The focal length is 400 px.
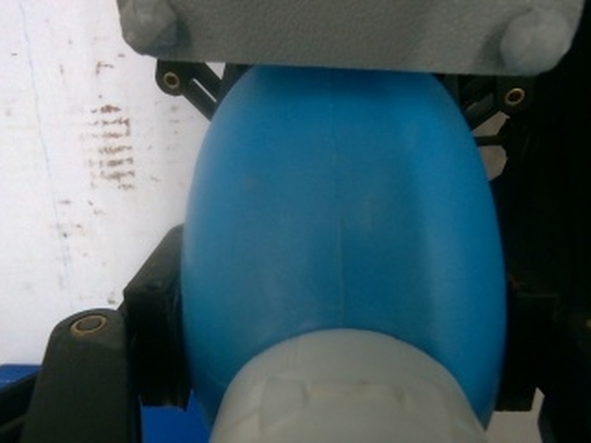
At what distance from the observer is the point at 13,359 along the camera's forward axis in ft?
1.311

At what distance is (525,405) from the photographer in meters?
0.081

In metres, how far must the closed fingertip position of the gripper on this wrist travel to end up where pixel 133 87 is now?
0.284

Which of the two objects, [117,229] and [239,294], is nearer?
[239,294]

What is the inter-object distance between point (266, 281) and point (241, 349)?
1.2cm

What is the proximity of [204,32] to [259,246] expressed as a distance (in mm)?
36

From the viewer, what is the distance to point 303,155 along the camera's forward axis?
0.070 m

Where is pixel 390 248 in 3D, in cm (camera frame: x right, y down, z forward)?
(1.6, 0.4, 6.6)

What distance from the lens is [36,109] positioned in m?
0.332

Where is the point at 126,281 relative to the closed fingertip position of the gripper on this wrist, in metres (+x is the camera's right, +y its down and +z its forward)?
(-0.168, 0.050, 0.265)

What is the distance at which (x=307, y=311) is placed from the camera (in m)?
0.065

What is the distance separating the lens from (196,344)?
0.071m

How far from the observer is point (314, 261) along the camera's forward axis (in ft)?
0.217

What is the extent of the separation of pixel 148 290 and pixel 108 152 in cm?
31.0

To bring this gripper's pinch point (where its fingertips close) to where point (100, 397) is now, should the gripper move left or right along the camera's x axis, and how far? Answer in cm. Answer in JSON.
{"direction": "left", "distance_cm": 3.2}

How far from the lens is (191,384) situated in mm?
79

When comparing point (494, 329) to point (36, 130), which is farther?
point (36, 130)

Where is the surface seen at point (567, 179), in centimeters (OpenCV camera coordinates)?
(30.9, -4.7, 46.4)

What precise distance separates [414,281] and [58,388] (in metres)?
0.056

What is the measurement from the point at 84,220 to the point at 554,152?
514 mm

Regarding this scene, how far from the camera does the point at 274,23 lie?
61 mm

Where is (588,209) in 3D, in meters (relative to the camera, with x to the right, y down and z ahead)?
(0.323, -0.013, 0.451)

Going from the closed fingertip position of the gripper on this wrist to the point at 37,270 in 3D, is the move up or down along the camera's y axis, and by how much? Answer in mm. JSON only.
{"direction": "down", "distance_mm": 39}
